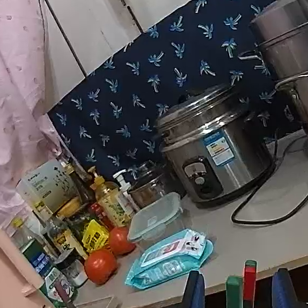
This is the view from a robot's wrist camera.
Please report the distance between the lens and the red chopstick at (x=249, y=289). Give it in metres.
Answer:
Its depth is about 0.171 m.
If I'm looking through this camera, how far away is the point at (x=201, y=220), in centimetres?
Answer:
Looks like 78.7 cm.
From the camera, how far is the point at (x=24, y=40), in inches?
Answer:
45.7 in from the camera.
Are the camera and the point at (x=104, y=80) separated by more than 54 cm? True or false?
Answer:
true
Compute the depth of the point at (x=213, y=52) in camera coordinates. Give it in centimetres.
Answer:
Looks like 96.3 cm.
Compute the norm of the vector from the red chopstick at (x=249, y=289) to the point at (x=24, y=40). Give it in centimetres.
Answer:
About 124.9 cm, straight-line.
